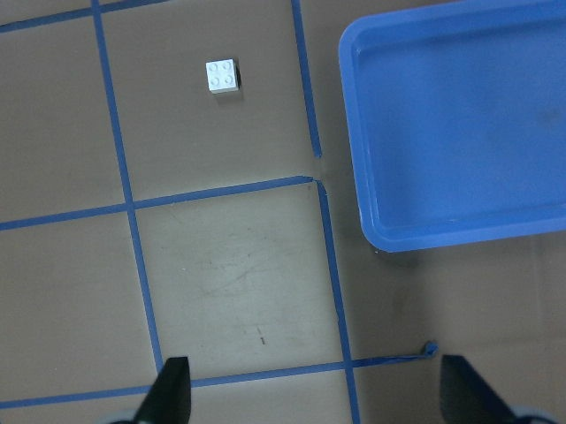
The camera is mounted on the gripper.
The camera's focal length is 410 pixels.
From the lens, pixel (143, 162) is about 20.1 inches away.
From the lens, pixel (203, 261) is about 20.3 inches away.
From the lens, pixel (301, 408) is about 20.7 inches away.
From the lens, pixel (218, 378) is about 20.8 inches away.
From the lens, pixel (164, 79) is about 19.7 inches away.
